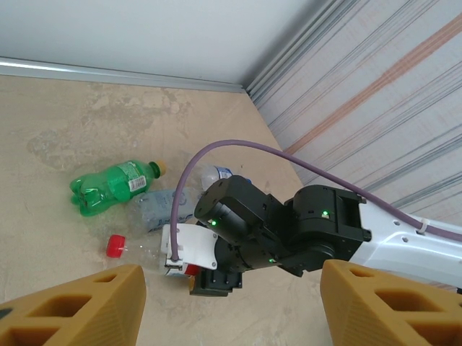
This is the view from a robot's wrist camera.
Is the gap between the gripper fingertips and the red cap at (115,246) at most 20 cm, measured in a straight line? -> No.
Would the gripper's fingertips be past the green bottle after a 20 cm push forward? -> No.
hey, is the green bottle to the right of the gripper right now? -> No.
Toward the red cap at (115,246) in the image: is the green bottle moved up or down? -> Down.
